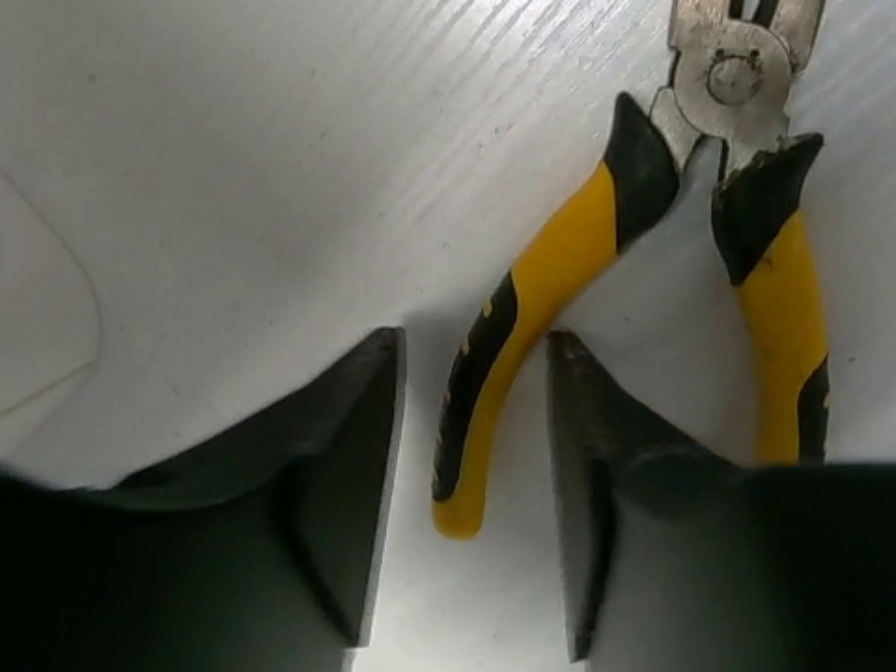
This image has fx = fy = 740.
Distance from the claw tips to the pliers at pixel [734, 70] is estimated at 0.07 metres.
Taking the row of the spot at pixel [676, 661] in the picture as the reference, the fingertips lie above it.
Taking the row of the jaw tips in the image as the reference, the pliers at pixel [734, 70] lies above it.
